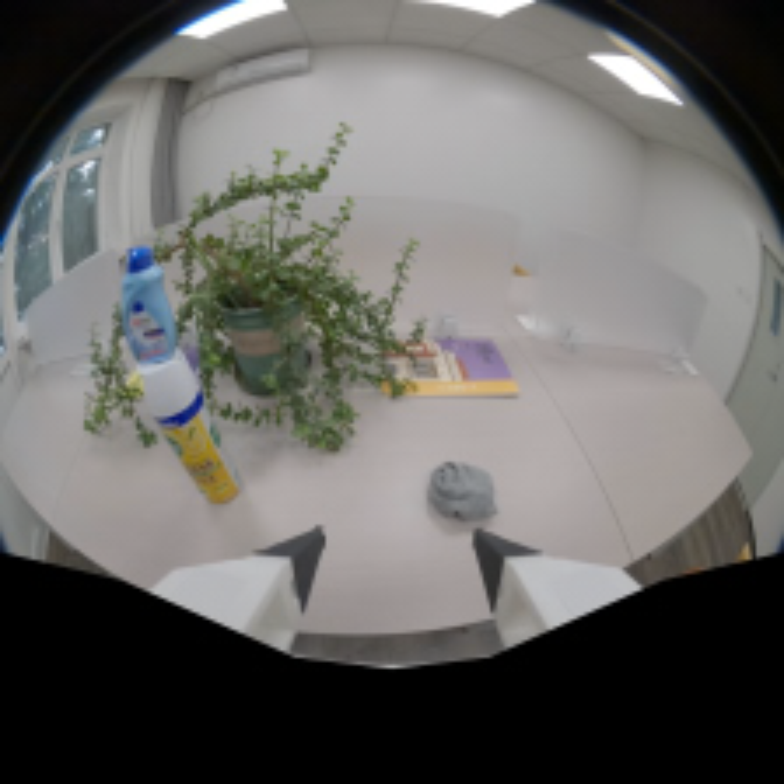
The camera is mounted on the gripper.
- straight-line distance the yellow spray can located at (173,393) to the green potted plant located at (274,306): 20.3cm.
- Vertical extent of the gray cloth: 4.6cm.
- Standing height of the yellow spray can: 21.0cm.
